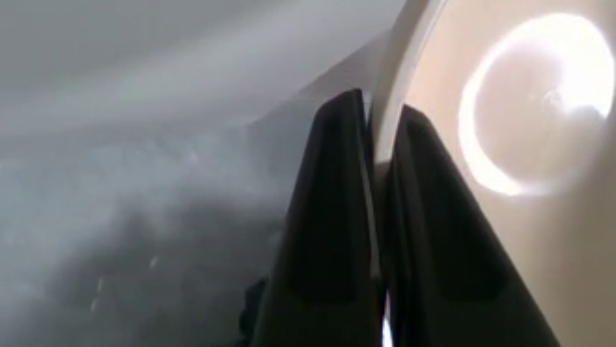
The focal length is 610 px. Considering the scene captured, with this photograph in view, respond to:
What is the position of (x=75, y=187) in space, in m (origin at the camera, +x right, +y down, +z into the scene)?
(-0.263, 0.015, 0.702)

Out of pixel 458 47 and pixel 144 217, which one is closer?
pixel 458 47

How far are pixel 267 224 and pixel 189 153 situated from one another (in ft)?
0.445

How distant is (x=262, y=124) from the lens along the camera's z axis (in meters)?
0.799

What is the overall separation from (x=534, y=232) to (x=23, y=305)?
2.107 feet

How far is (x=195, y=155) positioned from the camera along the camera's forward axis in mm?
761

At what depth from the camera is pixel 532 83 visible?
0.158 metres

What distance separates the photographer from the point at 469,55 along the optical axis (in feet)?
0.475

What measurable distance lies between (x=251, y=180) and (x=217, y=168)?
0.151 feet

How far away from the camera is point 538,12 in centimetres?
14.9

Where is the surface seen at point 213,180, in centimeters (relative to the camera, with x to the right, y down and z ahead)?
(-11.7, 0.7, 76.8)

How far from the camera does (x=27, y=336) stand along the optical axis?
2.219 feet

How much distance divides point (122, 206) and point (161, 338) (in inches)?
6.42

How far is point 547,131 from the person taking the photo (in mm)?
165

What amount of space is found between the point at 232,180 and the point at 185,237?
0.092 meters

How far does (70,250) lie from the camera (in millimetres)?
698

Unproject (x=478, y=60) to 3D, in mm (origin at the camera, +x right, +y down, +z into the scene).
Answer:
(42, -28, 148)

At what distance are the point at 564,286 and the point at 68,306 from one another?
2.093 feet

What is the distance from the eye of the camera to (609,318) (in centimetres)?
16.2
